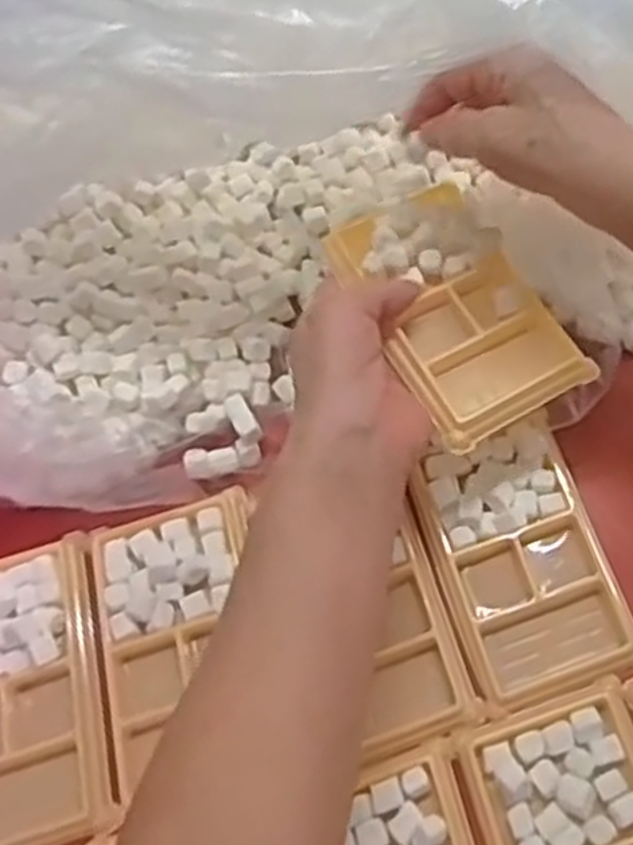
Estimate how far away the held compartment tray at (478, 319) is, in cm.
46.1
